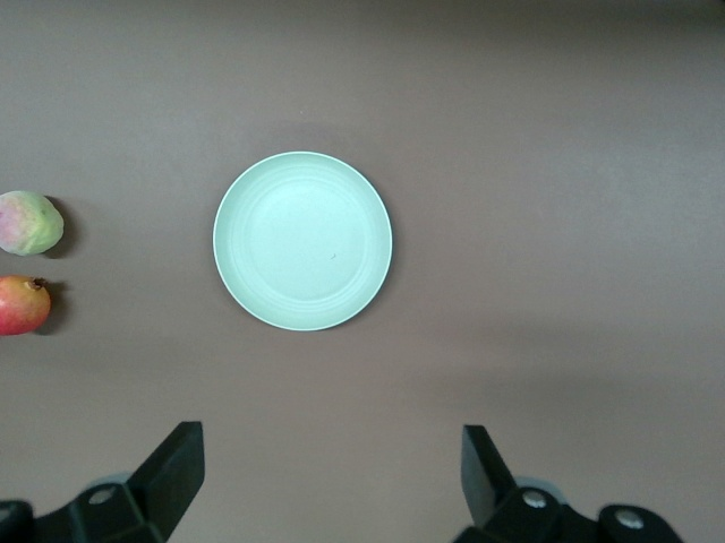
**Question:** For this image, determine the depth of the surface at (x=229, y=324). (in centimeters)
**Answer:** 59.8

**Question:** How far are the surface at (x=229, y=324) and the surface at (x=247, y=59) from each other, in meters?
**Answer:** 0.347

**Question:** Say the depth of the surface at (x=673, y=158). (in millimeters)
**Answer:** 555

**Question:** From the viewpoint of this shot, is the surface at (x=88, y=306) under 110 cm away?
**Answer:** Yes

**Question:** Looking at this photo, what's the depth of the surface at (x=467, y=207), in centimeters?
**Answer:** 57.0

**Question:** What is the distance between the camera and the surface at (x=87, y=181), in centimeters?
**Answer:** 57.8

